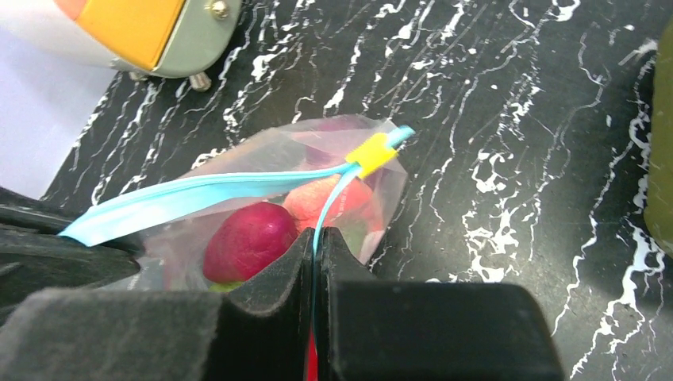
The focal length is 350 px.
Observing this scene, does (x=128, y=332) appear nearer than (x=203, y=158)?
Yes

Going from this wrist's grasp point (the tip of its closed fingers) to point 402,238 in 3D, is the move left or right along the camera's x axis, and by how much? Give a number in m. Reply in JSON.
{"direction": "right", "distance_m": 0.072}

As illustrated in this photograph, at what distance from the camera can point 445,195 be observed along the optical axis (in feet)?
1.09

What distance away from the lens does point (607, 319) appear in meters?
0.27

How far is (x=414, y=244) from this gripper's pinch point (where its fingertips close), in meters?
0.20

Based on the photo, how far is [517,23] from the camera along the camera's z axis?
351mm

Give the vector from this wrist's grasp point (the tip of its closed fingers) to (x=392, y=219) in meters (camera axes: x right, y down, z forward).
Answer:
(0.063, 0.008, 0.193)

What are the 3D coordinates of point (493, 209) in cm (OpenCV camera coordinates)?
(14.4, 1.4, 31.5)

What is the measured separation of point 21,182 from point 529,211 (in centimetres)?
71.7

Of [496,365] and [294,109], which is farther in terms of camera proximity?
[294,109]

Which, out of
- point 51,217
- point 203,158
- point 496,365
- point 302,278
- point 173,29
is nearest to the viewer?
point 496,365

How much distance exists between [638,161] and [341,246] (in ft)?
1.02

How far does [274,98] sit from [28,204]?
331mm

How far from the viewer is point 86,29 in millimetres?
311

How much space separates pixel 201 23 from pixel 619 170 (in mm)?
456

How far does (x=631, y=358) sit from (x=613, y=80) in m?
0.23

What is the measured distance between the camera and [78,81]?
54.6cm

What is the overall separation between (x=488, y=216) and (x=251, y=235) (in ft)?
0.74

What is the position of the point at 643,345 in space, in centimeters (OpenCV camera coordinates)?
(23.1, 11.5, 25.8)

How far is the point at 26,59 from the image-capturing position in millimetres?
484

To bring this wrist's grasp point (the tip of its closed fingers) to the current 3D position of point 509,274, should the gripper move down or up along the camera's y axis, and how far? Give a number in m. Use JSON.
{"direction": "down", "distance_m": 0.053}

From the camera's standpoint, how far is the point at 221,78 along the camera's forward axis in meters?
0.47

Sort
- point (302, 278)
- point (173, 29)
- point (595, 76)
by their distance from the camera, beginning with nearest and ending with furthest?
1. point (302, 278)
2. point (595, 76)
3. point (173, 29)

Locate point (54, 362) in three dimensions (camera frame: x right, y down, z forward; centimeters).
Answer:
(-2.4, 1.4, 2.9)

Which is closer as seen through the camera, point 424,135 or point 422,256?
point 422,256

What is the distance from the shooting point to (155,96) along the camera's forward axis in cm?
50.2

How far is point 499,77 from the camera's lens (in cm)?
34.4
